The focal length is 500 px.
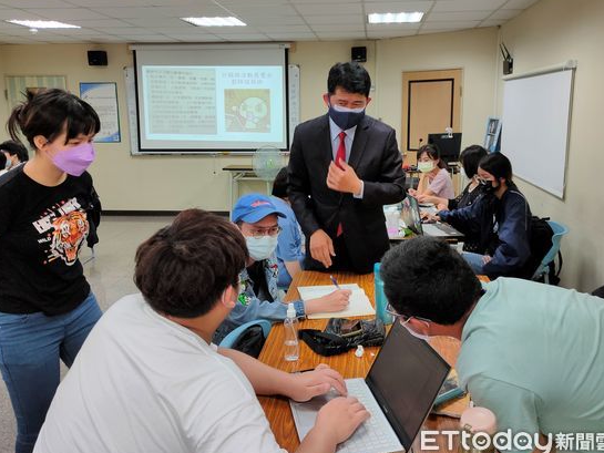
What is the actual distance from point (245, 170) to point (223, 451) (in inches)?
265

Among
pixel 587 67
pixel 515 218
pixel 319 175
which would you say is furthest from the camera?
pixel 587 67

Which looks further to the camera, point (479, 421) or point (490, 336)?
point (490, 336)

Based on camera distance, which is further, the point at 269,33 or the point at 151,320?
the point at 269,33

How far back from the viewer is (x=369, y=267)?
2224 mm

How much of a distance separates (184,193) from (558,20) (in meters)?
5.49

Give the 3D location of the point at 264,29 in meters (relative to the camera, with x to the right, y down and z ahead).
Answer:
(-0.47, -2.45, 6.23)

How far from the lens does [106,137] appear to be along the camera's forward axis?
25.5ft

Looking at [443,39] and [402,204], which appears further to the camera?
[443,39]

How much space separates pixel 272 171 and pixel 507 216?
4.07 metres

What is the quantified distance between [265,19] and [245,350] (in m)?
4.83

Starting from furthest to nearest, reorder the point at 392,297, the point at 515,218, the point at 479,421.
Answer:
1. the point at 515,218
2. the point at 392,297
3. the point at 479,421

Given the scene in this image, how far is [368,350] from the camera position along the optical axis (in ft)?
5.14

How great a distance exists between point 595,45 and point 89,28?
17.9ft

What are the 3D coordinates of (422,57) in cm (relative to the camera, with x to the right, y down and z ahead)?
(163, -230, 686)

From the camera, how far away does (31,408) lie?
1665mm

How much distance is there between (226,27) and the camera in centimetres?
610

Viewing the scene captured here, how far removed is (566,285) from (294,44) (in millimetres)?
4894

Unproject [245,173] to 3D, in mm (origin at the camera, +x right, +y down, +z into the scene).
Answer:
(-853, -801, 7557)

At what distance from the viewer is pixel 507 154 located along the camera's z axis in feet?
19.2

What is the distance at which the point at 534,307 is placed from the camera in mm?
1113

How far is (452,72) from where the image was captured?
267 inches

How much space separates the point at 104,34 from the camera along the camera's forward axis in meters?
6.65
